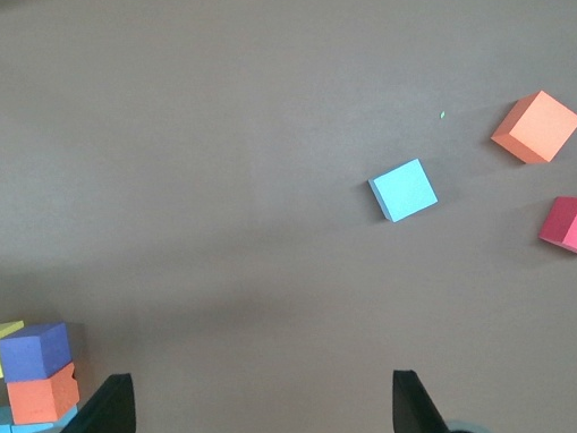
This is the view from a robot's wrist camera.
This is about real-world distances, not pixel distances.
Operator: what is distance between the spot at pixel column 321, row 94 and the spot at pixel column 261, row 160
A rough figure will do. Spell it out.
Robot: twelve centimetres
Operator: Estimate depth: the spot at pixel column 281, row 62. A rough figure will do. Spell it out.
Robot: fifty-eight centimetres
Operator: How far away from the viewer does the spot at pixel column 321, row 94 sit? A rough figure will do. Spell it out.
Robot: fifty-eight centimetres
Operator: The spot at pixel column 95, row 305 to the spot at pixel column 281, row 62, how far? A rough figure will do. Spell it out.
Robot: forty-three centimetres
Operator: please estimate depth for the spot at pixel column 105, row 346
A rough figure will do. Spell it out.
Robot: sixty-three centimetres
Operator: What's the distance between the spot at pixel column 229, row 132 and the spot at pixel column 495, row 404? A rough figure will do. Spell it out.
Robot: fifty-three centimetres
